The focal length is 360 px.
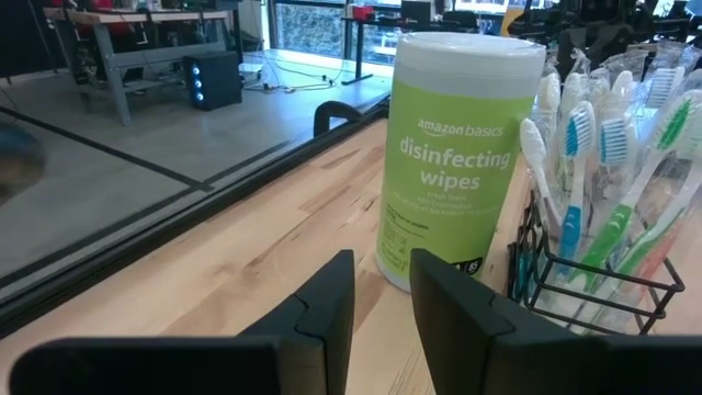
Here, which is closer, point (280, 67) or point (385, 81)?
point (385, 81)

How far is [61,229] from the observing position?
177.7cm

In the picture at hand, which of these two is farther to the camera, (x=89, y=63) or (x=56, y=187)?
(x=89, y=63)

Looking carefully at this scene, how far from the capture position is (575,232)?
22.5cm

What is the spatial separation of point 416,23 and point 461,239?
12.984ft

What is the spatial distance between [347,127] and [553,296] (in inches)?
20.14

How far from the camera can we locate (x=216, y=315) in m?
0.297

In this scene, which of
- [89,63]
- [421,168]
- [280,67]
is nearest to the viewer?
[421,168]

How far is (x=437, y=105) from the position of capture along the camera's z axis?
24.0cm

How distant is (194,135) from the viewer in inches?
117.26

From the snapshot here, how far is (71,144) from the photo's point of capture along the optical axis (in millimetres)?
2697

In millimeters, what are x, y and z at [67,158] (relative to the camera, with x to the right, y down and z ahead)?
(-2027, -300, 2489)

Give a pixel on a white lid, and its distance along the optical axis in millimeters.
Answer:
[470,53], 221 millimeters

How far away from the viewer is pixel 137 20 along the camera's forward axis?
118.11 inches

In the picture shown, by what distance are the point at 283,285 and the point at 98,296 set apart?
160 mm

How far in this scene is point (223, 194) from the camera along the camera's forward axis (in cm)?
44.0

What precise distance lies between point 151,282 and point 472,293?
33.3cm

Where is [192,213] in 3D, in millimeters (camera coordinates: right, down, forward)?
(-183, 14, 403)
